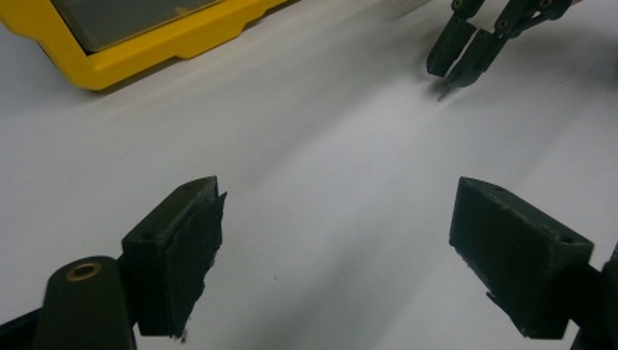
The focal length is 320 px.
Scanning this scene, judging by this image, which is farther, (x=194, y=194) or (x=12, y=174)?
(x=12, y=174)

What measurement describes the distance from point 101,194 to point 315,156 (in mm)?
135

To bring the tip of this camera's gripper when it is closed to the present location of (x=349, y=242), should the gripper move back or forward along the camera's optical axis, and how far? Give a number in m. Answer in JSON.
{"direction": "forward", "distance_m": 0.071}

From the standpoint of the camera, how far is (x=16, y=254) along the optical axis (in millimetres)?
172

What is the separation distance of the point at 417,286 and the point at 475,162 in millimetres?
99

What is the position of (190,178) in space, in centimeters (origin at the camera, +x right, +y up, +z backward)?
(-7.6, -0.2, -20.1)

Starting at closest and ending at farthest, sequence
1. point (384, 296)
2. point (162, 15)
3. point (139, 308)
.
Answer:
point (139, 308), point (384, 296), point (162, 15)

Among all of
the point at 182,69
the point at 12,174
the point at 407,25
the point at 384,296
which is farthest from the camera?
the point at 407,25

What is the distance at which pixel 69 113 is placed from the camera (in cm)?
22.2

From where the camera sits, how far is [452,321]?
16.5 cm

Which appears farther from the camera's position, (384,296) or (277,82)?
(277,82)

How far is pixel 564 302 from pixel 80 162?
0.25 metres

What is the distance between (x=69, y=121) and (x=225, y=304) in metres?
0.17

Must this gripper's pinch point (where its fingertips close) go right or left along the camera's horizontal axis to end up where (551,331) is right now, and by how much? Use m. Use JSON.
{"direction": "right", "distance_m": 0.045}

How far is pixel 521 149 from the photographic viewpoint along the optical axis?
0.22 m

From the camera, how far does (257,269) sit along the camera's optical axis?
17.4 centimetres

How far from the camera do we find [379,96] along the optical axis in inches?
9.59

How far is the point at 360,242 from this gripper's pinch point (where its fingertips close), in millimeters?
80

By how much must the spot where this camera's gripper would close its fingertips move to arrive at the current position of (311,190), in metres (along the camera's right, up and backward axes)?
(-0.008, -0.002, -0.087)

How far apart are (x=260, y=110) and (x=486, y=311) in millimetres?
189

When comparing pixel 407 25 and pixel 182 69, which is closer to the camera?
pixel 182 69

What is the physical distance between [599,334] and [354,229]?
0.430 ft

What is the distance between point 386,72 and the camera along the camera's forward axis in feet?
0.85

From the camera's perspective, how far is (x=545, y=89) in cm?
25.6

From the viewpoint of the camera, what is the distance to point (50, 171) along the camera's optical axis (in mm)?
198

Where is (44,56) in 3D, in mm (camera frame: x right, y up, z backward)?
(-210, 94, -249)

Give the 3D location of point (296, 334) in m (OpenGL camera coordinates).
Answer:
(-0.006, -0.080, -0.159)
